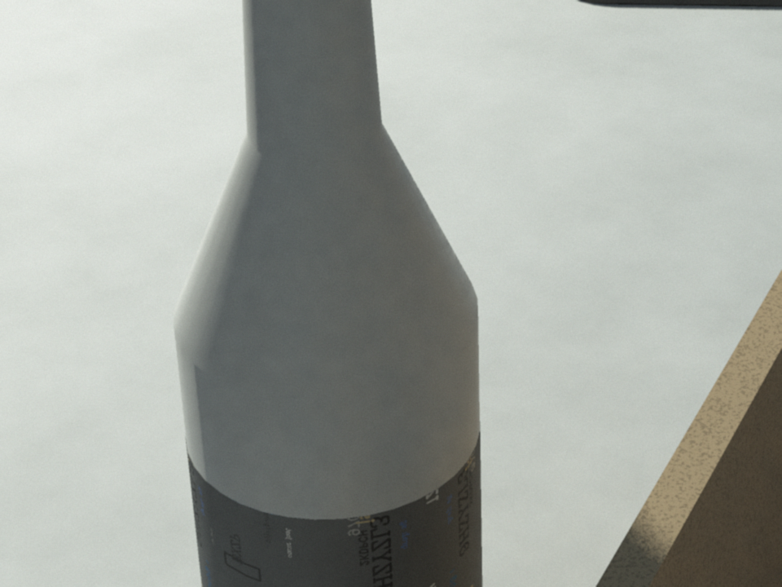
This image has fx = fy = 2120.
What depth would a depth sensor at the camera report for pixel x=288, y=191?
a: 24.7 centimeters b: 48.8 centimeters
b
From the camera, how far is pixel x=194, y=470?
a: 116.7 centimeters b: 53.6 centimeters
b
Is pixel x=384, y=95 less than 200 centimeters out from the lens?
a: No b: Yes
b
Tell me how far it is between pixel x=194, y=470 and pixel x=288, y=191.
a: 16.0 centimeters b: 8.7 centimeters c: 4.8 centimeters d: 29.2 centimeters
b
